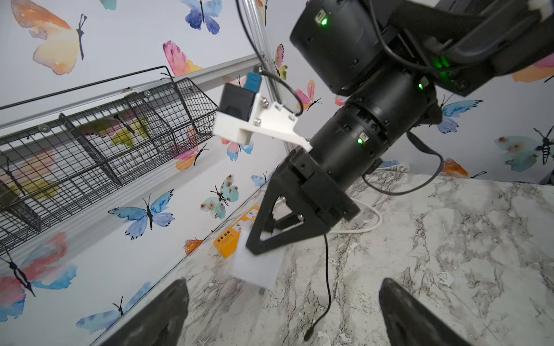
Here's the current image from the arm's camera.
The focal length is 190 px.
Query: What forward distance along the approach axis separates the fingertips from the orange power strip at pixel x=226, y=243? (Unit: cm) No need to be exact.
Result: 31cm
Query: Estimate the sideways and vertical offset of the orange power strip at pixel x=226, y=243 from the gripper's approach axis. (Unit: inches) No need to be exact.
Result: 5in left; 11in down
